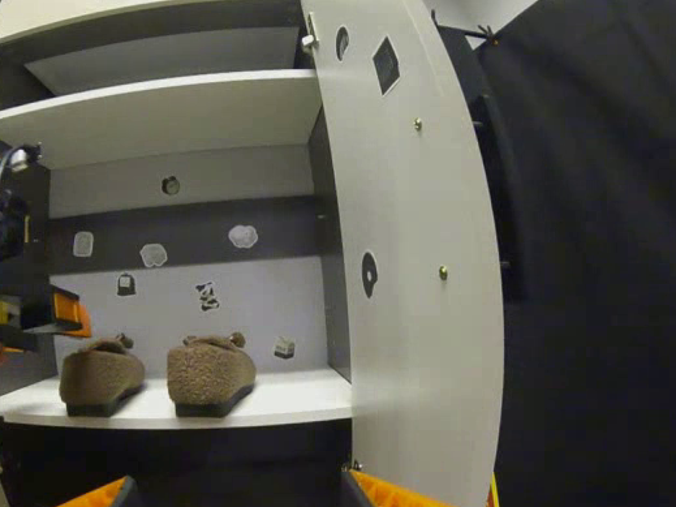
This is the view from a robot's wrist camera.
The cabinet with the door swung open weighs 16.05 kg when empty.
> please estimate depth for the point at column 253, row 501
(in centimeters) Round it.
Depth: 51 cm.
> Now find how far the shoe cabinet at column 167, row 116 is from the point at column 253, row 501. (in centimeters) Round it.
Approximately 66 cm.
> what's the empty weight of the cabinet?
16.05 kg
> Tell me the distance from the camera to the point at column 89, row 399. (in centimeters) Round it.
The point at column 89, row 399 sits about 37 cm away.
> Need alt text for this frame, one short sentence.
An open cabinet with stickers inside and a pair of fuzzy brown shoes on its lower shelf.
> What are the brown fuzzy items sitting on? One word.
Shelf
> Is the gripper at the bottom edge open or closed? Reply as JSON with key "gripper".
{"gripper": "open"}
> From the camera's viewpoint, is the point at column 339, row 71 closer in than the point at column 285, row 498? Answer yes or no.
yes
